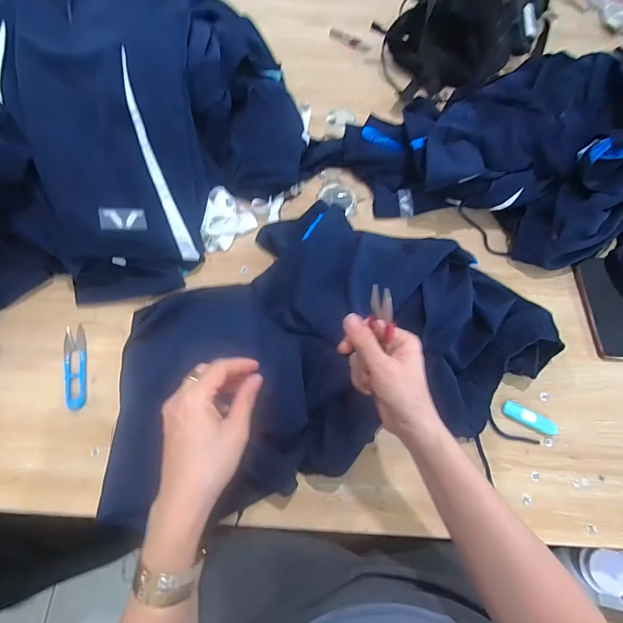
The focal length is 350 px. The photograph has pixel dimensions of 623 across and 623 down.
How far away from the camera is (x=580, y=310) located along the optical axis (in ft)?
1.734

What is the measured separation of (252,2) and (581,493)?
3.620 feet

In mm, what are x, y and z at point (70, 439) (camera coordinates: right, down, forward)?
(-310, 164, 454)

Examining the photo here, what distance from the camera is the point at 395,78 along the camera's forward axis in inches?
28.02

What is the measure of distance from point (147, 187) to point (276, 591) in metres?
0.515

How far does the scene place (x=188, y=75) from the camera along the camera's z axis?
43.2cm

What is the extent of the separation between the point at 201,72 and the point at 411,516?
0.605 m

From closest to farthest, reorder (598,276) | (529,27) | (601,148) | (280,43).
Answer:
(601,148) → (598,276) → (529,27) → (280,43)

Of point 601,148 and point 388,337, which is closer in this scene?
point 388,337

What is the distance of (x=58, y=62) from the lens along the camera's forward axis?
42.5 centimetres

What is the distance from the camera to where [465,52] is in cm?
70.7

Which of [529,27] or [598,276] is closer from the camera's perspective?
[598,276]

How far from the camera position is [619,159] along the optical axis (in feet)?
1.639

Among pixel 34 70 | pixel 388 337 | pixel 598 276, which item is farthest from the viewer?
pixel 598 276

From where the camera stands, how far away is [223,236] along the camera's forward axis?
55.3 centimetres

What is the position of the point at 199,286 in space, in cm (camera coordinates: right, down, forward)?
(-17.2, -3.9, 54.2)

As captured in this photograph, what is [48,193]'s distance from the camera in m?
0.458

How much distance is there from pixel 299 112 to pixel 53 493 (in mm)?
705

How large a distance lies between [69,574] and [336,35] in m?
1.168

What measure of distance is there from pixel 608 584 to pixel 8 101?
977 millimetres

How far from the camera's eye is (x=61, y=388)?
47.7 cm

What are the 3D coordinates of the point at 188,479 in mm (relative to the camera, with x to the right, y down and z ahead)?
(-95, 130, 272)
